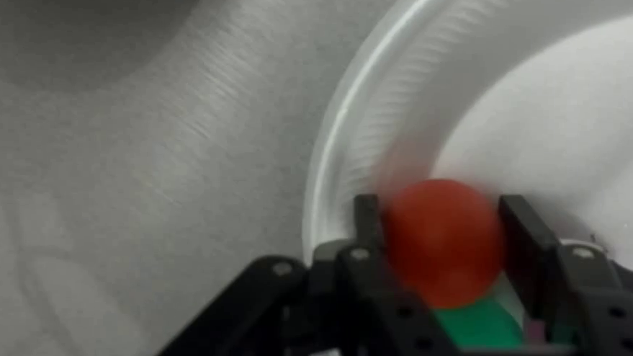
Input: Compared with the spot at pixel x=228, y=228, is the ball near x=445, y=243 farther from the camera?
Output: Nope.
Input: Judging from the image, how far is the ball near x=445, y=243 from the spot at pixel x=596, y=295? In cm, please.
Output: Around 4.8 centimeters, point to point.
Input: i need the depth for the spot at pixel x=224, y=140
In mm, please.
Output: That's 209 millimeters.
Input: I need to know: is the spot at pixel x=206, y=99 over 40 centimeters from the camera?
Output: Nope.
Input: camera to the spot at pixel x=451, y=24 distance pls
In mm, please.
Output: It's roughly 138 millimeters from the lens.
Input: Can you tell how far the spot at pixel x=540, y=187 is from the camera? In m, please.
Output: The depth is 0.163 meters.
